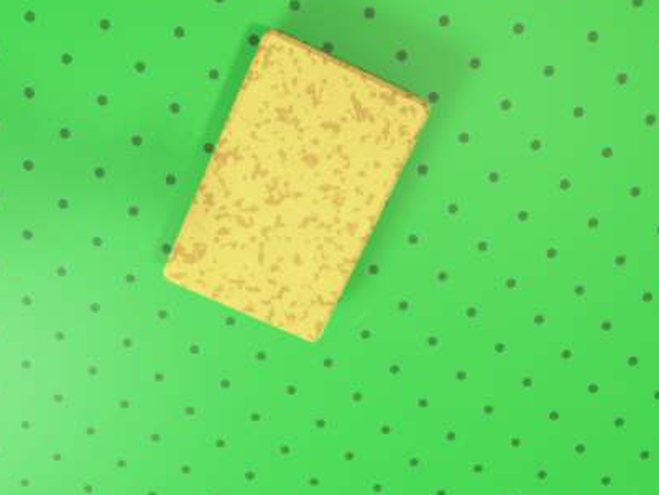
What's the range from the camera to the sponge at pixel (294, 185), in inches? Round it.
15

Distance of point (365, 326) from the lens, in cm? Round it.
43

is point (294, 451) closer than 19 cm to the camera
no

